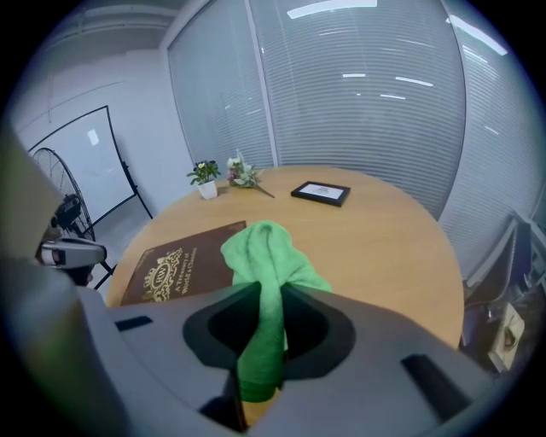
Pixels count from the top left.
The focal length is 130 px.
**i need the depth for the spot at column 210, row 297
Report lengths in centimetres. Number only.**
6.8

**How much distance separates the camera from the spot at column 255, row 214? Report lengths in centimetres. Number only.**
33.2

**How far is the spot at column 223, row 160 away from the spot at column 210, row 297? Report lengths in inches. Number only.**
46.6

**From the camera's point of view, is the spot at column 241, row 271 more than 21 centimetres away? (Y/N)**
N.

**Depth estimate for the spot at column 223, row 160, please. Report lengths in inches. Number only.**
40.2

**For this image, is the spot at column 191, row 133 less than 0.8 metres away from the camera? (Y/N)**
N.

